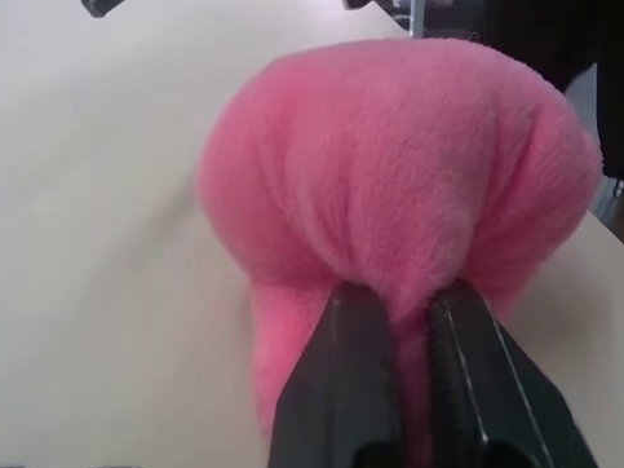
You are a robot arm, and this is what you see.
The camera depth at the spot at pixel column 283, row 279 is 4.0 in.
The 3D distance between the spot at pixel column 374, row 173 and the spot at pixel column 549, row 224 comes to 1.4 in.
From the viewpoint of this photo, the spot at pixel column 282, row 215 is 3.7 in away.
Seen from the camera, the spot at pixel column 374, row 173 lies at a depth of 3.2 in.
The segment joining the spot at pixel column 399, row 294 and the spot at pixel column 512, row 242 has a length of 1.0 in.
The camera is separated from the spot at pixel column 512, row 242 by 3.5 in.
